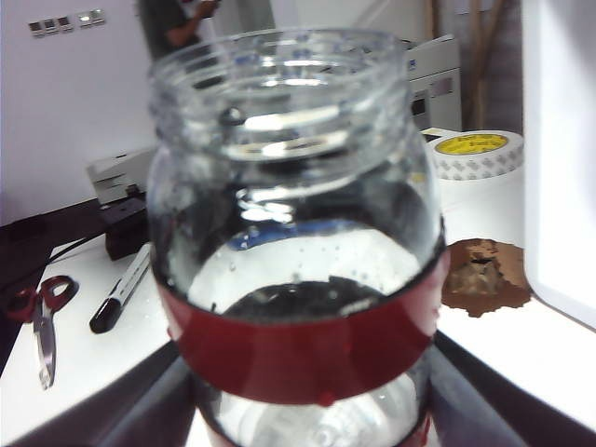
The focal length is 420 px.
the camera and the surface at column 70, row 132 less than 2 m apart?
Answer: No.
Which sits further from the lens, the surface at column 450, row 33 or the surface at column 505, row 323?
Answer: The surface at column 450, row 33.
Next, the distance between the surface at column 505, row 323 and the surface at column 110, row 115. Give it in meters.
Answer: Approximately 3.22 m.
